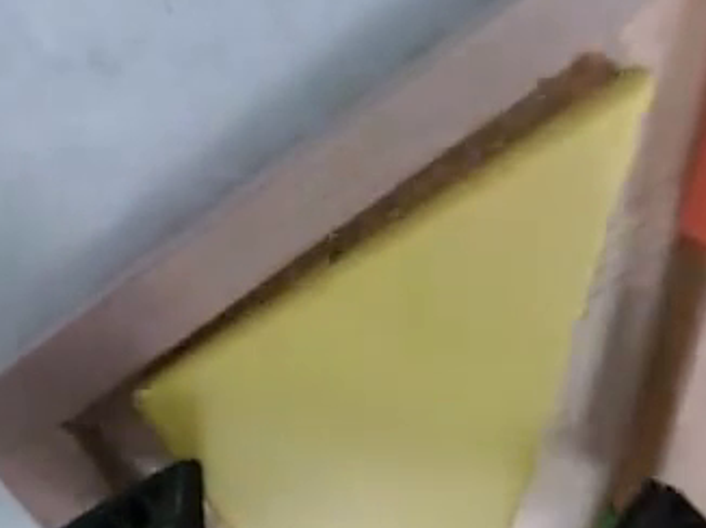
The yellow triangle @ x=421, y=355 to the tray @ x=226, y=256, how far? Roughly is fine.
around 3cm
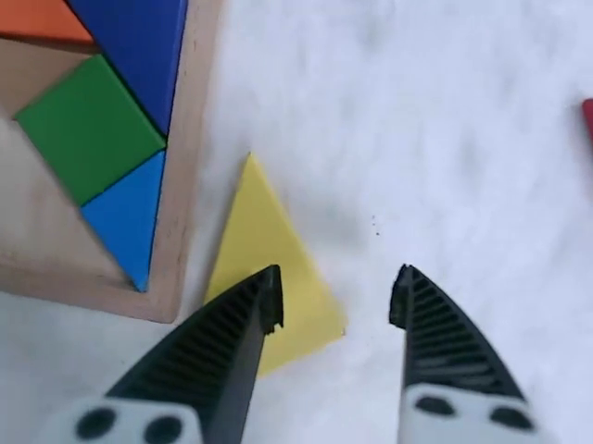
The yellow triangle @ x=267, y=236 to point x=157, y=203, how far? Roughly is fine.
around 4cm
